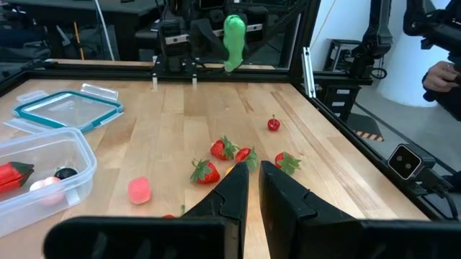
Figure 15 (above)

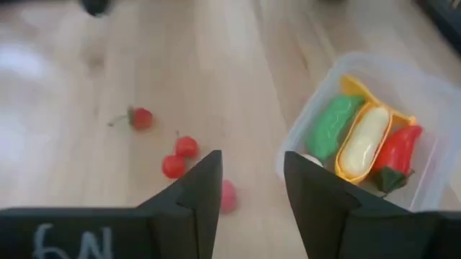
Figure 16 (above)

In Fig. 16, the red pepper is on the right.
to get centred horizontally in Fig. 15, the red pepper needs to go right.
